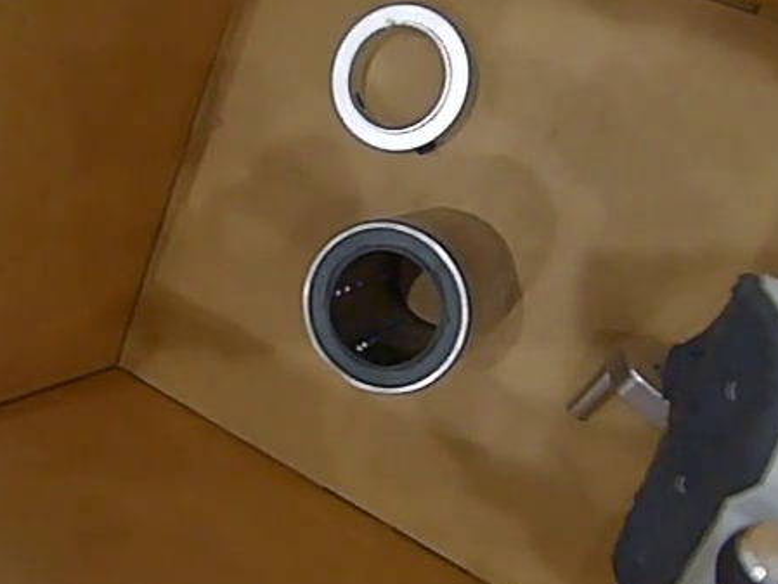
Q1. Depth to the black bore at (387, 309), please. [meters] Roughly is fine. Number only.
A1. 0.27

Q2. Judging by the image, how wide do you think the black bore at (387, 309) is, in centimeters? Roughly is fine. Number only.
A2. 5

